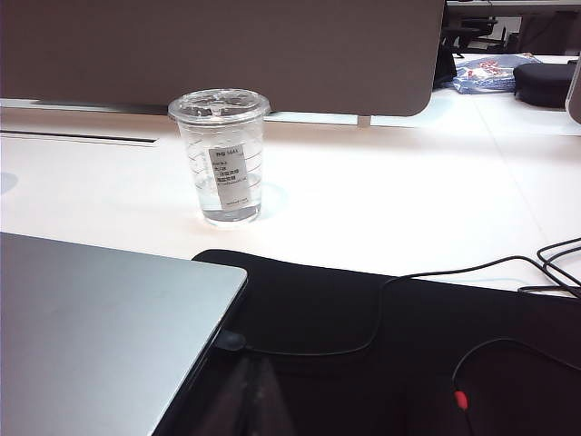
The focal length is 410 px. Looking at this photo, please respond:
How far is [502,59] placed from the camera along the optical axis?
0.98 meters

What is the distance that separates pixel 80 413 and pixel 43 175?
0.43 m

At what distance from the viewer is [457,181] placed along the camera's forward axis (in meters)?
0.52

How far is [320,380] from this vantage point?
26.1cm

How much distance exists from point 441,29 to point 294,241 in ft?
1.34

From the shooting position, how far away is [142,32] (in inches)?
27.11

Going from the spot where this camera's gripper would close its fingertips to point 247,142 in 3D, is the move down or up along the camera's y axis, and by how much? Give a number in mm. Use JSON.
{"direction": "up", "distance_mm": 108}

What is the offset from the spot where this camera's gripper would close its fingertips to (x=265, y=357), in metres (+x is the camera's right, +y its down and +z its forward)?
(-0.011, 0.057, 0.180)

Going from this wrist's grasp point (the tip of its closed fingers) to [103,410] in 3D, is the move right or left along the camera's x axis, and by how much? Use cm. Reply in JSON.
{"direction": "left", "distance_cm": 9.7}

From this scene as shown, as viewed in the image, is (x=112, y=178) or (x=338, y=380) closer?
(x=338, y=380)

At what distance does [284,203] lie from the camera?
47.8cm

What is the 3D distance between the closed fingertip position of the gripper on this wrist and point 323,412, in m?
0.17

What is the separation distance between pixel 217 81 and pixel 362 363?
1.893 feet

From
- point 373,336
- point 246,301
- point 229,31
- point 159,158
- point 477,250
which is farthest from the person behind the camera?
point 229,31

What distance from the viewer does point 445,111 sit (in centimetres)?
77.0

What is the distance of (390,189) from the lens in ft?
1.65

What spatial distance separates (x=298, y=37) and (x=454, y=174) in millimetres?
319

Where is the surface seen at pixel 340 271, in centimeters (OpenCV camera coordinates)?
(3.9, 4.7, 35.6)

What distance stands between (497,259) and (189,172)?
38.7cm

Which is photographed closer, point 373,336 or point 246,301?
point 373,336

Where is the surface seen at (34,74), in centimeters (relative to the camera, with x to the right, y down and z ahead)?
(-49.1, -26.8, 77.6)

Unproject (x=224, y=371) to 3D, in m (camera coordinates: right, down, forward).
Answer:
(-0.046, 0.100, 0.267)

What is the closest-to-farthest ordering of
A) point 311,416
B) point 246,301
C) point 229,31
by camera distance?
point 311,416 → point 246,301 → point 229,31

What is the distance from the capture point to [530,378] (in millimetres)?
258

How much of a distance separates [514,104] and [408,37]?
1.045 ft

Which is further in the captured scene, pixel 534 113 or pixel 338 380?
pixel 534 113

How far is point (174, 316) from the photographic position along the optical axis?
288mm
